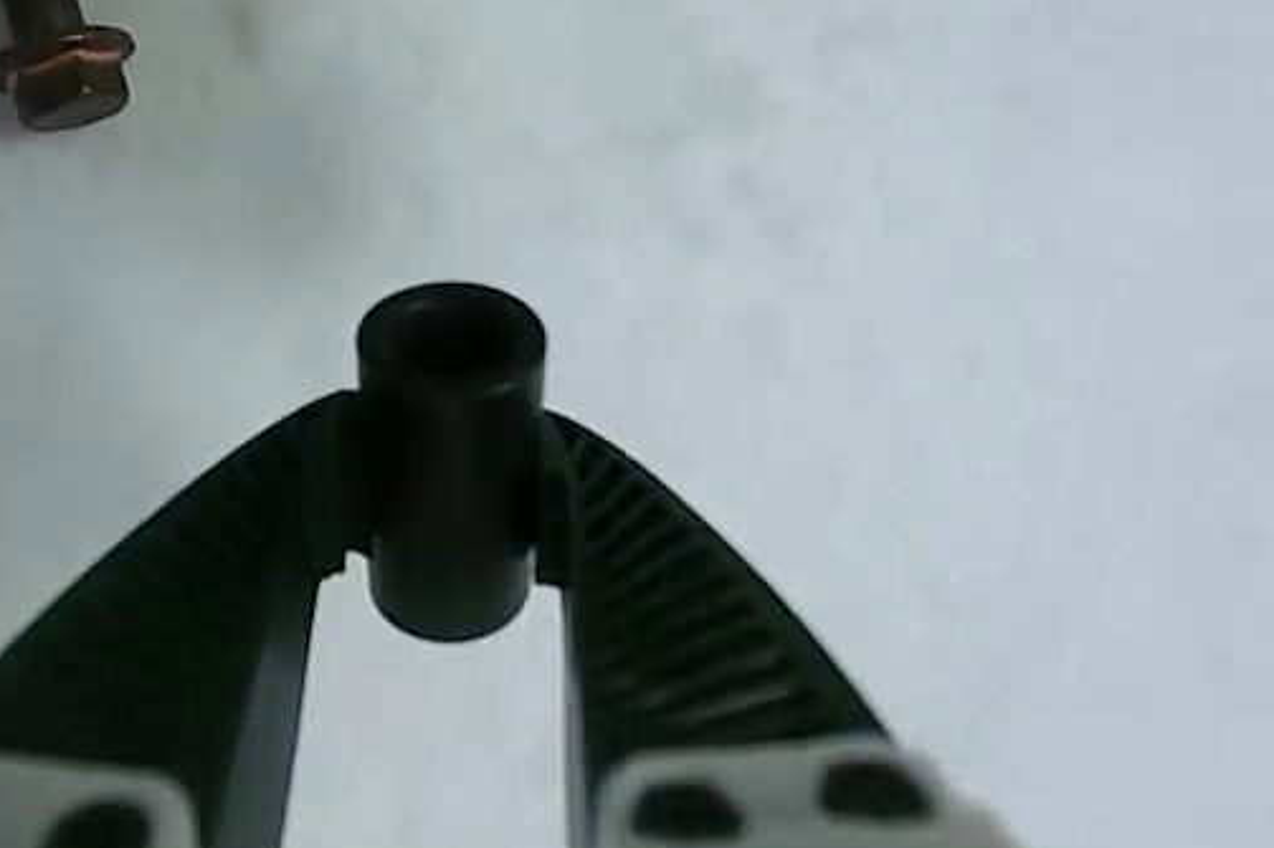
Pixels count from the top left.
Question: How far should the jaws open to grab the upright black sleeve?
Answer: The real width of the upright black sleeve is roughly 2.1 cm.

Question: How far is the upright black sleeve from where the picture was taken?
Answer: The depth of the upright black sleeve is 11.3 cm.

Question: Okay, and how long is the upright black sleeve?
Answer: The longest visible dimension of the upright black sleeve is 4.1 cm.

